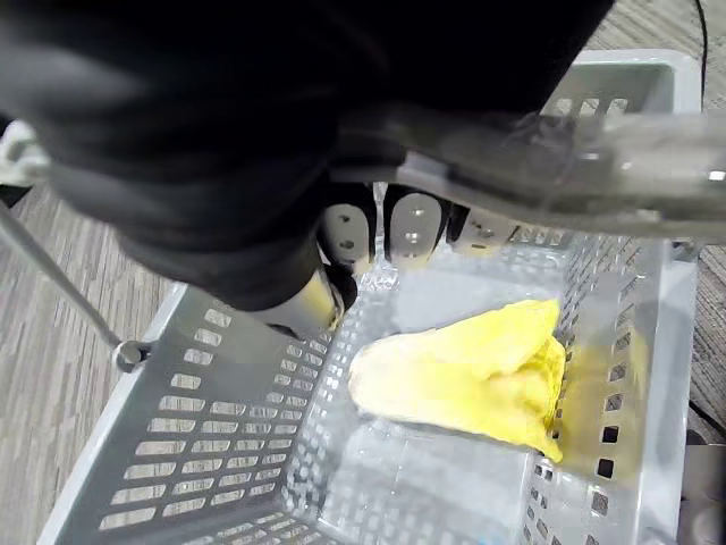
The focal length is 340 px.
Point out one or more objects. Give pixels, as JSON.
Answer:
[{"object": "yellow cabbage", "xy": [464, 376]}]

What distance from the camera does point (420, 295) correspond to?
36.5 centimetres

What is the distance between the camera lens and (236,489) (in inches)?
11.66

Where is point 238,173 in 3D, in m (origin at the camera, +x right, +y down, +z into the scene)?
(-0.017, -0.017, 0.051)

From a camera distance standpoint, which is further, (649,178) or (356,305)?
(356,305)

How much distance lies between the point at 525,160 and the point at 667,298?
0.374 feet

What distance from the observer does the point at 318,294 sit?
90 mm

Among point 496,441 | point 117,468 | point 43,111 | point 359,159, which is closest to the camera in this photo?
point 43,111

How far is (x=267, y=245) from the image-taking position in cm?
6.3

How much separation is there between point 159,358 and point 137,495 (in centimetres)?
8.8

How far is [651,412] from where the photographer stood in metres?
0.115

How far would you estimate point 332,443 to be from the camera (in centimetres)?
34.8

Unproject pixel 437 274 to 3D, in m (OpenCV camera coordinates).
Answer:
(0.089, -0.013, 0.367)

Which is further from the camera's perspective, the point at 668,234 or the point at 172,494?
the point at 172,494

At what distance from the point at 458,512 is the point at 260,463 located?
0.180 metres

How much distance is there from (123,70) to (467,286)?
0.343 metres

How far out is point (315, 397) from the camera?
370 mm

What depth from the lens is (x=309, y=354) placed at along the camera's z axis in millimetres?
356
